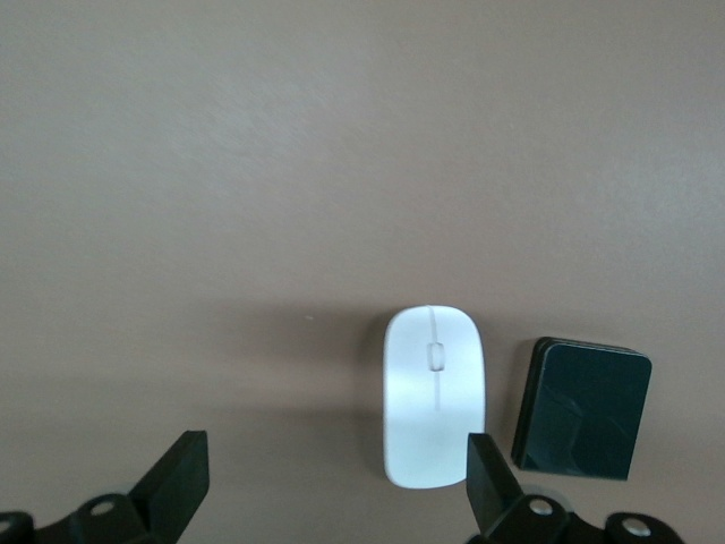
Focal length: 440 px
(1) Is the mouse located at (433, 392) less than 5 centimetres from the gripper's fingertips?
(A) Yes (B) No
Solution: B
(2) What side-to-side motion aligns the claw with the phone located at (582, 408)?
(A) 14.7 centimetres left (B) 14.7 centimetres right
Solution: B
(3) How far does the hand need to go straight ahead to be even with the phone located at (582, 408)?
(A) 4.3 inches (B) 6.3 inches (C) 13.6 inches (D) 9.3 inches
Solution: A
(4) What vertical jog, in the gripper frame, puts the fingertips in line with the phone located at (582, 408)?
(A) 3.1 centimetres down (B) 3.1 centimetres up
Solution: A
